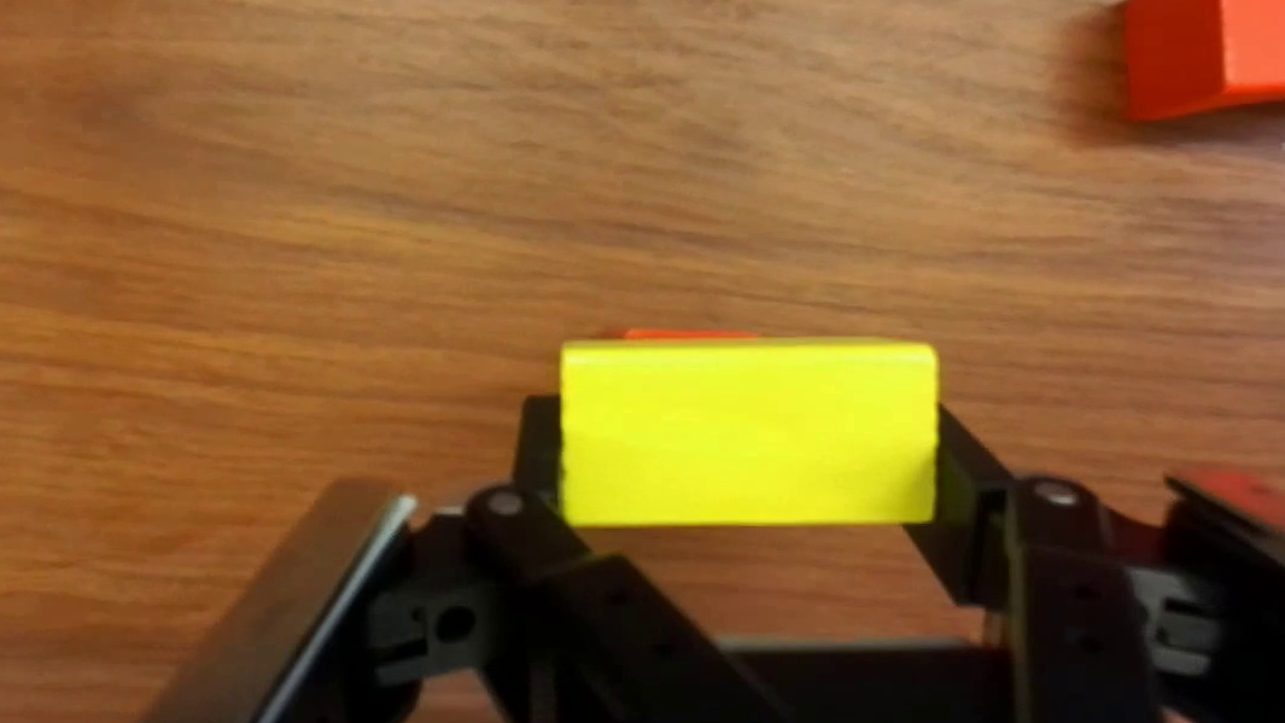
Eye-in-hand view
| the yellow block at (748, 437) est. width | 3.1 cm |
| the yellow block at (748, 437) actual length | 6.1 cm |
